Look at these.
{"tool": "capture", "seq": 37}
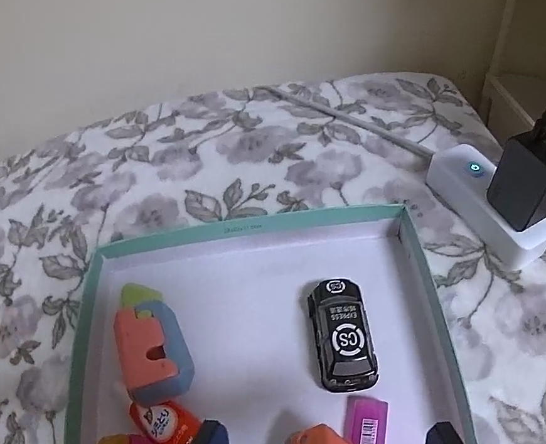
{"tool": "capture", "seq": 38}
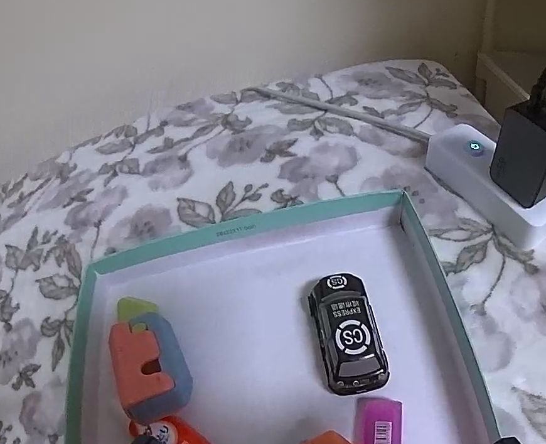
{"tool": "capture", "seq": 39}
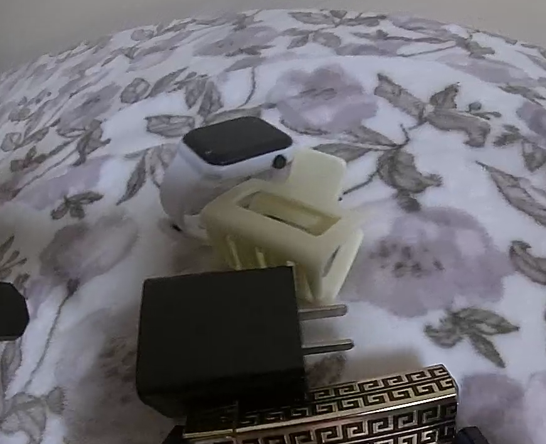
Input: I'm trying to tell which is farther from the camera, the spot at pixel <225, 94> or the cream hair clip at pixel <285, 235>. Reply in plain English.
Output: For the spot at pixel <225, 94> versus the cream hair clip at pixel <285, 235>, the deeper object is the spot at pixel <225, 94>.
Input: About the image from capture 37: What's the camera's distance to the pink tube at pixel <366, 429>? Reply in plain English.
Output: The pink tube at pixel <366, 429> is at a depth of 178 millimeters.
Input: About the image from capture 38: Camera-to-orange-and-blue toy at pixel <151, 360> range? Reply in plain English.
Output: The camera is separated from the orange-and-blue toy at pixel <151, 360> by 196 millimeters.
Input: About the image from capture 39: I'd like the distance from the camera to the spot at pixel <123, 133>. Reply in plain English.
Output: The picture puts the spot at pixel <123, 133> at a depth of 252 millimeters.
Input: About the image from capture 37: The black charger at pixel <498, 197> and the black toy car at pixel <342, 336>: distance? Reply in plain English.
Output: The black toy car at pixel <342, 336> lies at a distance from the black charger at pixel <498, 197> of about 160 millimeters.
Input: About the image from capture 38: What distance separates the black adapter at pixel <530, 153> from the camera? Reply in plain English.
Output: The z-distance from the camera to the black adapter at pixel <530, 153> is 200 millimeters.
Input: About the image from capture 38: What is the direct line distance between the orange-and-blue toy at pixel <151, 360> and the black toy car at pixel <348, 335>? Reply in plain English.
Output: A string stretched from the orange-and-blue toy at pixel <151, 360> to the black toy car at pixel <348, 335> would measure 109 millimeters.
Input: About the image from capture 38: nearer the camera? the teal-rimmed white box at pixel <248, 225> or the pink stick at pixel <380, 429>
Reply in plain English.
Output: The nearer to the camera, of the teal-rimmed white box at pixel <248, 225> and the pink stick at pixel <380, 429>, is the pink stick.
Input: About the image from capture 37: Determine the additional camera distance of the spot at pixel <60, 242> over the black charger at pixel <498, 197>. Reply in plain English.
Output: The extra depth of the spot at pixel <60, 242> over the black charger at pixel <498, 197> is 77 millimeters.
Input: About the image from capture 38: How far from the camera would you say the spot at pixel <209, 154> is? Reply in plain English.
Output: The estimated depth of the spot at pixel <209, 154> from the camera is 362 millimeters.
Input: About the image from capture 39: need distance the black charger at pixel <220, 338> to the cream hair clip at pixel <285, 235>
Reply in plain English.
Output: The black charger at pixel <220, 338> and the cream hair clip at pixel <285, 235> sit about 40 millimeters from each other.
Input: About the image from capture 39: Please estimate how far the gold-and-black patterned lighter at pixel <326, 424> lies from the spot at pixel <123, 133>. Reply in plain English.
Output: In the real scene, the gold-and-black patterned lighter at pixel <326, 424> and the spot at pixel <123, 133> are separated by 232 millimeters, point to point.
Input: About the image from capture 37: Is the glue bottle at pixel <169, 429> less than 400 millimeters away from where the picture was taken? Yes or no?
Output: Yes.
